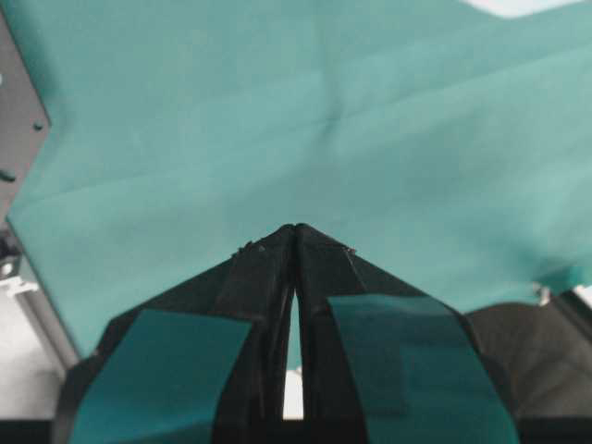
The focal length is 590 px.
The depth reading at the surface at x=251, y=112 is 16.2 inches.
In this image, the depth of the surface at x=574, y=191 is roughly 20.6 inches.
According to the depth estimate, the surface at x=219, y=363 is 3.4 inches from the camera.
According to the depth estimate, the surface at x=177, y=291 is 4.3 inches from the camera.
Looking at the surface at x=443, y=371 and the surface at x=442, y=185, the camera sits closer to the surface at x=443, y=371.
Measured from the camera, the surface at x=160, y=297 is 4.2 inches away.
